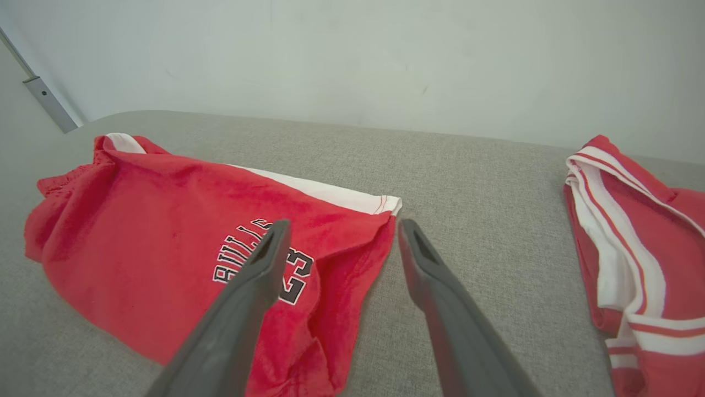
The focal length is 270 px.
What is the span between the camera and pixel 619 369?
12.8cm

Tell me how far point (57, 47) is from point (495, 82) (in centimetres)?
101.7

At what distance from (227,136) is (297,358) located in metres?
0.302

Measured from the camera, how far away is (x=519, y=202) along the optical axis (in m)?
0.228

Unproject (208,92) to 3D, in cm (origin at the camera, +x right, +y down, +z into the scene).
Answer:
(-31.1, -22.6, 58.5)

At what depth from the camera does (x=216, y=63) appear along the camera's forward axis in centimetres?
52.8

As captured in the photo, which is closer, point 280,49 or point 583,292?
point 583,292

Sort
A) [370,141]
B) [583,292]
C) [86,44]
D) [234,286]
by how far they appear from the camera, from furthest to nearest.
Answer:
[86,44], [370,141], [583,292], [234,286]

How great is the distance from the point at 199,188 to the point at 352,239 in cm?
12.9

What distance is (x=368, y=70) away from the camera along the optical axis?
448mm

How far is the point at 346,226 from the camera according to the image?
19.4 cm

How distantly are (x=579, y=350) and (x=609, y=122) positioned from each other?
0.401 metres

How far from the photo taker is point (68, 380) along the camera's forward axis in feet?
0.507

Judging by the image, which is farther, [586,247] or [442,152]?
[442,152]

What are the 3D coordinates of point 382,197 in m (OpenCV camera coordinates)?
(0.025, 0.001, 0.214)

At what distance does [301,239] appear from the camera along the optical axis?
19.8 cm

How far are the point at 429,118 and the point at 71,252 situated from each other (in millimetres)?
476

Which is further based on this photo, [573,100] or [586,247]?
[573,100]

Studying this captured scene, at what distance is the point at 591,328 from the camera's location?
150mm

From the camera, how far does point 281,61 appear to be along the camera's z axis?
484mm

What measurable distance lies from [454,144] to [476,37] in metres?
0.181

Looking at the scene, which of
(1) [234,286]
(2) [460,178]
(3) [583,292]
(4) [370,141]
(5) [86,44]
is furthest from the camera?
(5) [86,44]

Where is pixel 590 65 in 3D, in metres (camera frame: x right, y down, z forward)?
(0.322, -0.175, 0.348)
